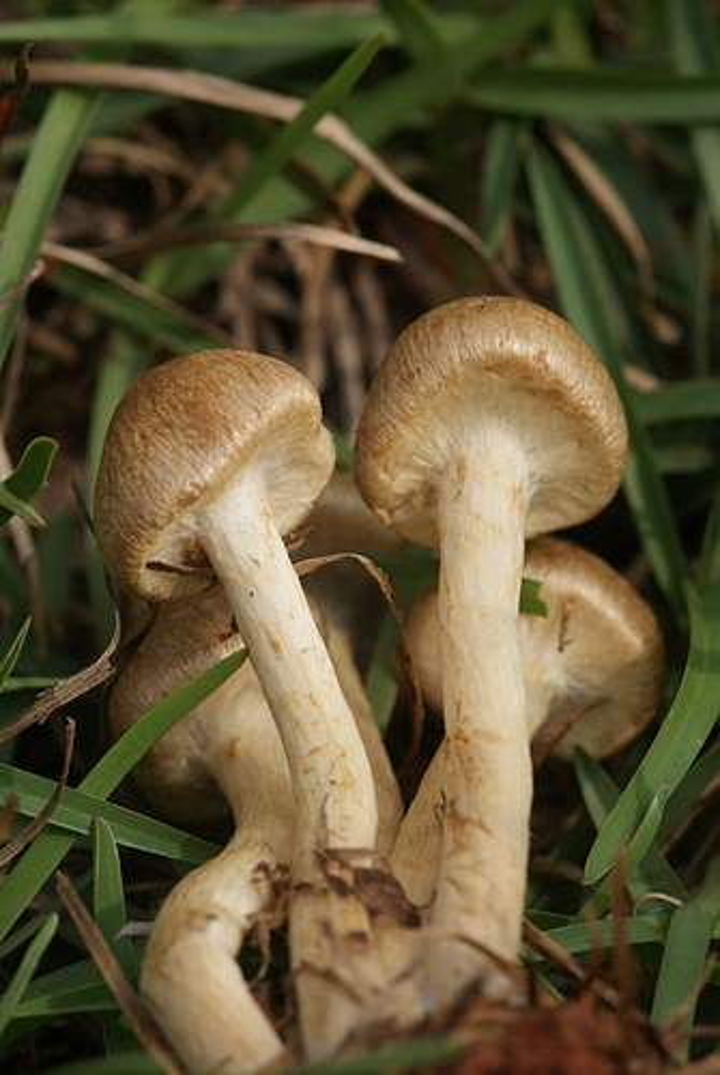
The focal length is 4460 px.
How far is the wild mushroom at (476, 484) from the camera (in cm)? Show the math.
Endpoints: (489, 297), (489, 976)
True span ≈ 9.9 cm
Span in pixels = 976 − 297 = 679 px
Depth = focal length × true span / span in pixels = 4460 × 9.9 / 679 = 65.0 cm
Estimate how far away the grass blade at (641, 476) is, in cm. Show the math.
Endpoints: (542, 145), (683, 621)
True span ≈ 7.8 cm
Span in pixels = √((683 − 542)² + (621 − 145)²) = 496 px
Depth = focal length × true span / span in pixels = 4460 × 7.8 / 496 = 70.1 cm
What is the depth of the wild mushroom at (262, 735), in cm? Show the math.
Endpoints: (195, 351), (280, 1056)
True span ≈ 10.4 cm
Span in pixels = √((280 − 195)² + (1056 − 351)²) = 710 px
Depth = focal length × true span / span in pixels = 4460 × 10.4 / 710 = 65.3 cm
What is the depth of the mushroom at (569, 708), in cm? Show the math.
Endpoints: (394, 851), (662, 635)
True span ≈ 5.2 cm
Span in pixels = √((662 − 394)² + (851 − 635)²) = 344 px
Depth = focal length × true span / span in pixels = 4460 × 5.2 / 344 = 67.4 cm
